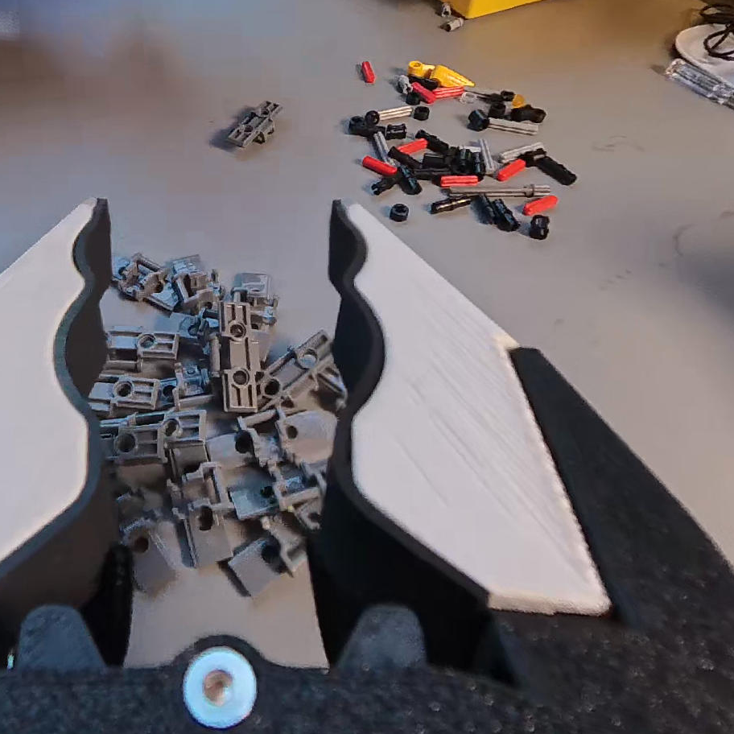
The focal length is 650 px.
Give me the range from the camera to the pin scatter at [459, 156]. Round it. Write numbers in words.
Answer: thirty centimetres
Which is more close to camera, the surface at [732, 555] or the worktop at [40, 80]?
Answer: the surface at [732, 555]
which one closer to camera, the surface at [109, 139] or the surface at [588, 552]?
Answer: the surface at [588, 552]
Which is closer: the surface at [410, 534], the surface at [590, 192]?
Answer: the surface at [410, 534]
